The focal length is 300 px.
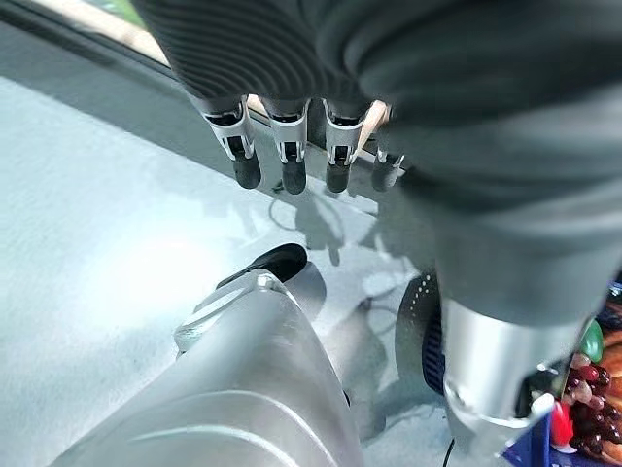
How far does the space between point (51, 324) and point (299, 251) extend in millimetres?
458

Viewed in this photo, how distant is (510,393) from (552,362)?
0.014 metres

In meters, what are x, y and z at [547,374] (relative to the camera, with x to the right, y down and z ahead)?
(0.053, 0.028, 0.070)

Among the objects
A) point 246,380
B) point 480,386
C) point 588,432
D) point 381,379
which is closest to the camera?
point 480,386

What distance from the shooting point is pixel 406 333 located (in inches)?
27.00

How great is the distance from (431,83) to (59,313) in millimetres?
702

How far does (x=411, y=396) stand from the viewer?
69.4 centimetres

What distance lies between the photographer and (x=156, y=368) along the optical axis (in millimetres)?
585

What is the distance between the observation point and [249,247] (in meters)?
0.610

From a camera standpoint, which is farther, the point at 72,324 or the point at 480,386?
the point at 72,324

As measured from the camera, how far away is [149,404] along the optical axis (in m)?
0.110

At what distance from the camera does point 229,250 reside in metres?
0.602

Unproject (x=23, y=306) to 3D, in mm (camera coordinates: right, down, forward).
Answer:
(-513, 96, 533)

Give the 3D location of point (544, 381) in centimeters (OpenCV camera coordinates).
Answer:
(5.3, 3.0, 7.1)

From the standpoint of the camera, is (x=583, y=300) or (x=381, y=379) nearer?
(x=583, y=300)

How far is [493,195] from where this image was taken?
0.169 ft

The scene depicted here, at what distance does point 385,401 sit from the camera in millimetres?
681

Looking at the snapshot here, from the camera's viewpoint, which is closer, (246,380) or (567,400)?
(246,380)

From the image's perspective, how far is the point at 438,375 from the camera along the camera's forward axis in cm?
60.5

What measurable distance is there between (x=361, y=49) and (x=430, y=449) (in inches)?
33.89

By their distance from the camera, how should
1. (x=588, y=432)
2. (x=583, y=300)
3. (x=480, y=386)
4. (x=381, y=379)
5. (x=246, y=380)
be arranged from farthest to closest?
(x=381, y=379)
(x=588, y=432)
(x=246, y=380)
(x=480, y=386)
(x=583, y=300)

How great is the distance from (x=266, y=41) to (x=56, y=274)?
0.664 meters

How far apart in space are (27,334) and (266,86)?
2.303 ft
